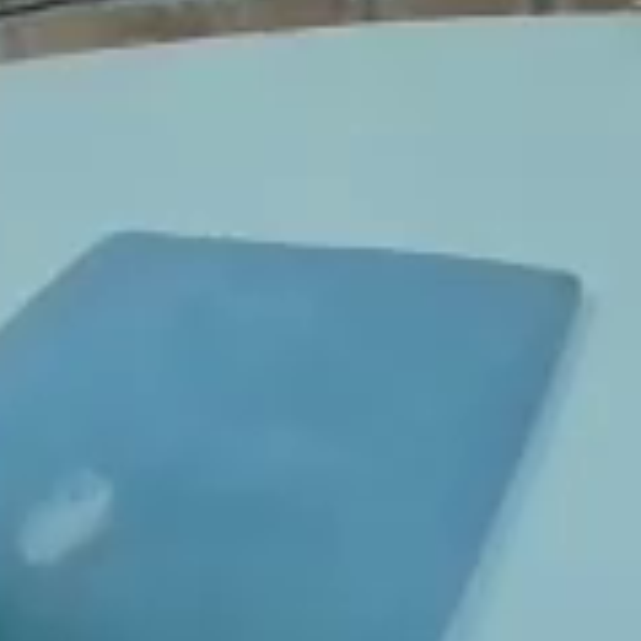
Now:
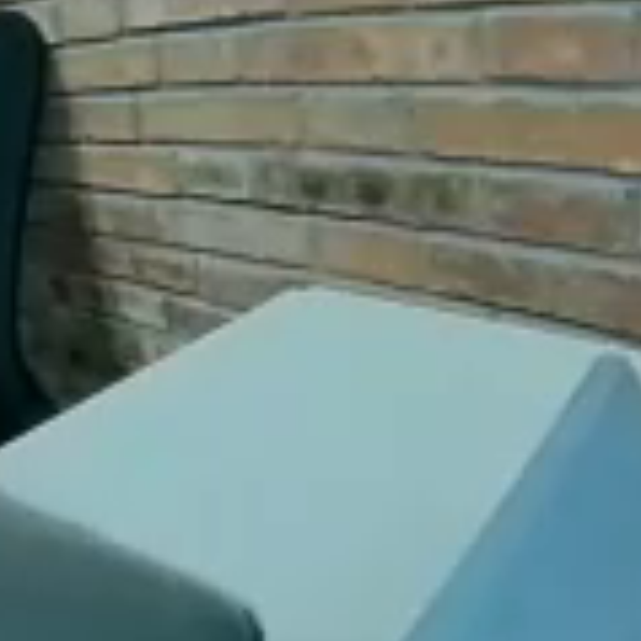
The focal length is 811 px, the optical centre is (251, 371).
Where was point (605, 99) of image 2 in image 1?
out of view
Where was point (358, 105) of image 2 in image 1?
out of view
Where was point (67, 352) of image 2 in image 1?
out of view
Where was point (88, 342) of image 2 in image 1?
out of view
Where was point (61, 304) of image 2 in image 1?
out of view
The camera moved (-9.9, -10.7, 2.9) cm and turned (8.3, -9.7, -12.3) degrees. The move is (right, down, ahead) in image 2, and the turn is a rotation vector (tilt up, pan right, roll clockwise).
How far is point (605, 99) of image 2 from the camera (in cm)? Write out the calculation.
Match in image 1: out of view, so can't triangulate
Depth by eye ≈ 50.8 cm
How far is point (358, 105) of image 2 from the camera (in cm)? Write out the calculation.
Match in image 1: out of view, so can't triangulate
Depth by eye ≈ 65.7 cm
